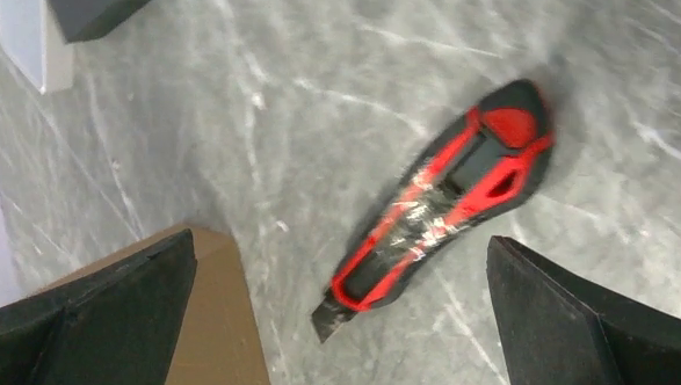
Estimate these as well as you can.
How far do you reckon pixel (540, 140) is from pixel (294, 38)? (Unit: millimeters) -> Looks like 128 mm.
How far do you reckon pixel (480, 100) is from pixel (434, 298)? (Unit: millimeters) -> Looks like 102 mm.
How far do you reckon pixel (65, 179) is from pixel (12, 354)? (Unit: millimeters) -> Looks like 470 mm.
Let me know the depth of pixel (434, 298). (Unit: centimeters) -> Depth: 24.3 cm.
